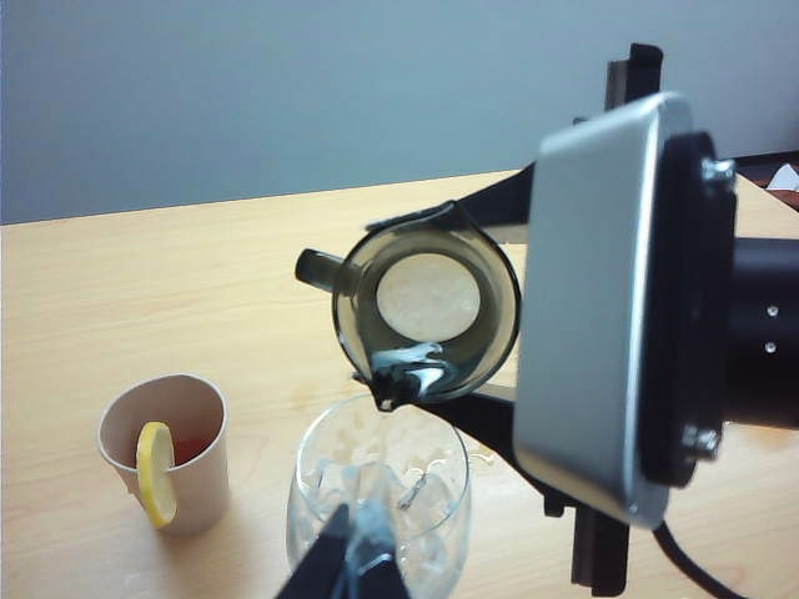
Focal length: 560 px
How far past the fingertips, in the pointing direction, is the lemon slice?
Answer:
Roughly 15.3 cm.
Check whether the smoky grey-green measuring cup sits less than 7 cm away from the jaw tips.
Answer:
No.
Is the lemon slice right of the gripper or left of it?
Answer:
Left.
